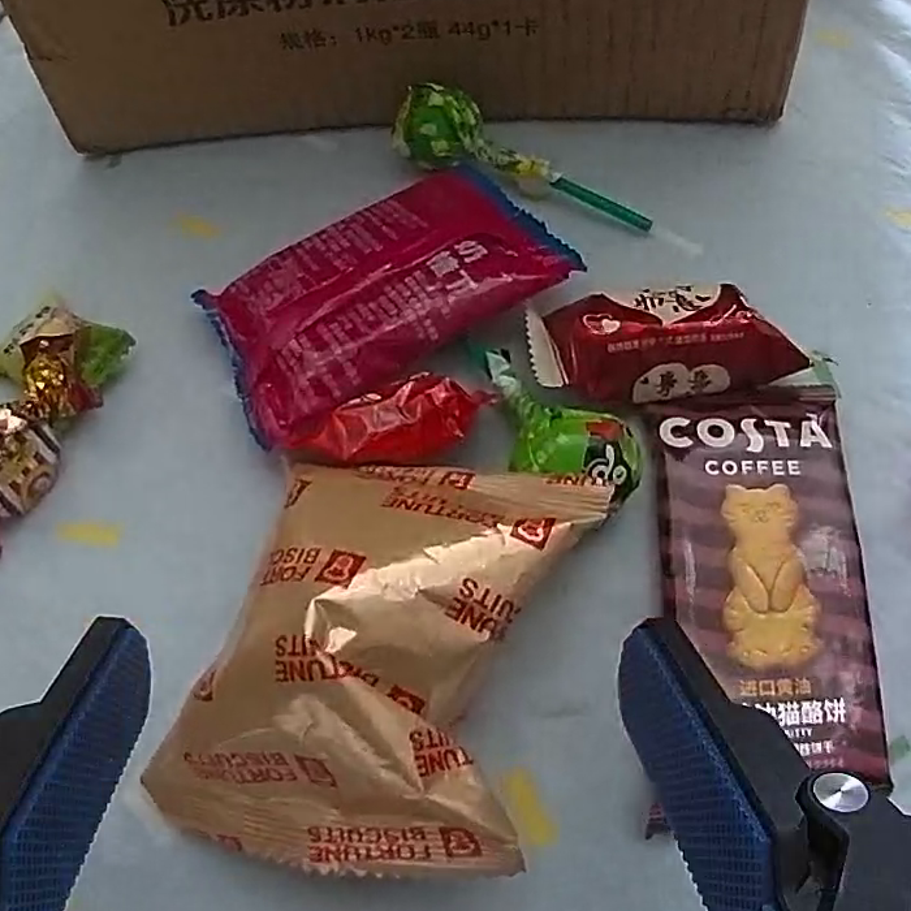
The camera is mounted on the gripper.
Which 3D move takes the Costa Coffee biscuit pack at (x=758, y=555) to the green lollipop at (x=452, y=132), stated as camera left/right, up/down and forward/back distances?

Left: 5.3 centimetres, up: 10.2 centimetres and forward: 6.8 centimetres

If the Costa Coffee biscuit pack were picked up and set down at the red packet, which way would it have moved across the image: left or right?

Left

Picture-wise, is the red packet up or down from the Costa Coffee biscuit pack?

Up

